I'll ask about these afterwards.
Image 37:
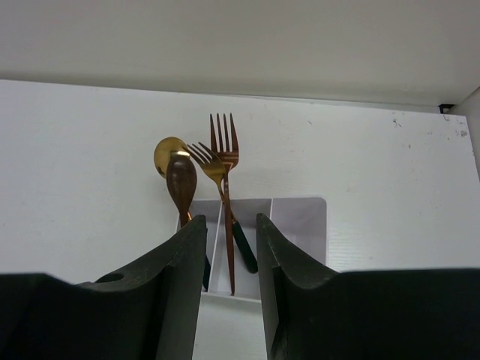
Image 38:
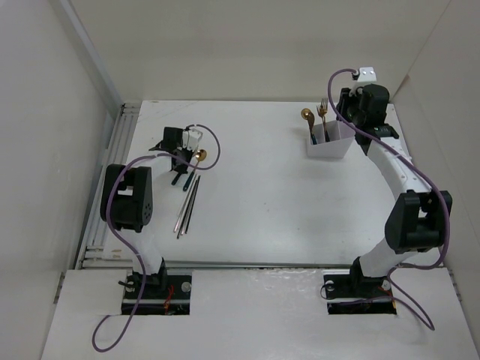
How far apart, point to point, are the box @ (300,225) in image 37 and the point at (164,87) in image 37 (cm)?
31.2
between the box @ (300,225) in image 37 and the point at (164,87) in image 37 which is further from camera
point at (164,87) in image 37
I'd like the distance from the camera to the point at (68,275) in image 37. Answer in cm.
36.6
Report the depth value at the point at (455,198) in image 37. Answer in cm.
40.3
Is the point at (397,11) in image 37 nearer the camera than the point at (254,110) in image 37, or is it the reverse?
point at (397,11) in image 37
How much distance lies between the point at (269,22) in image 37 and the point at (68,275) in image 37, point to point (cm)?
39.4
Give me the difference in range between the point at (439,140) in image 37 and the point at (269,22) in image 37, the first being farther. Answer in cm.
8.8
